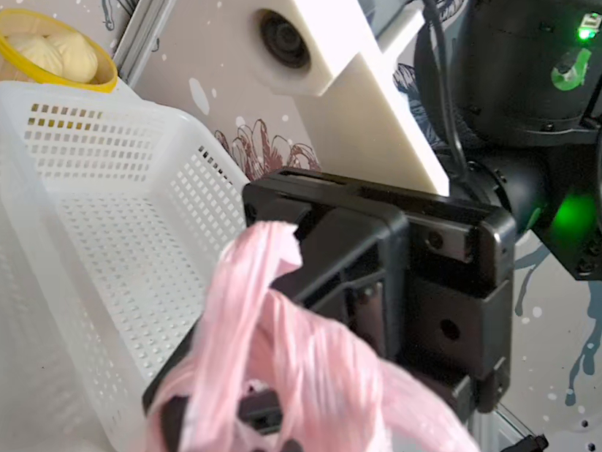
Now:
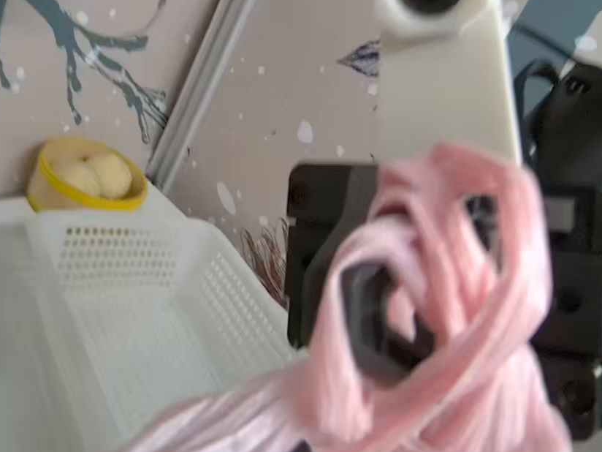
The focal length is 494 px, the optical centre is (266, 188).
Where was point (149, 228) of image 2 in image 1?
[125, 113]
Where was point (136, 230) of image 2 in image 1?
[110, 114]
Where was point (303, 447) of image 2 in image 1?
moved
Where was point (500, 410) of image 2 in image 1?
moved
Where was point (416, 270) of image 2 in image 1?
moved
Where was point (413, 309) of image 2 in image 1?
moved
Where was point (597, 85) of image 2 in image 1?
moved
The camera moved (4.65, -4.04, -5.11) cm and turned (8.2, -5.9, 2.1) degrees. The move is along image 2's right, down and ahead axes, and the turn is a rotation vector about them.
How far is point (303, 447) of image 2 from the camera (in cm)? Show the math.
Same point in image 1: it moved, so can't triangulate
Estimated depth ~ 9.0 cm
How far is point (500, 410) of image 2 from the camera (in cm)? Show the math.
Same point in image 1: it moved, so can't triangulate
Estimated depth ~ 9.8 cm
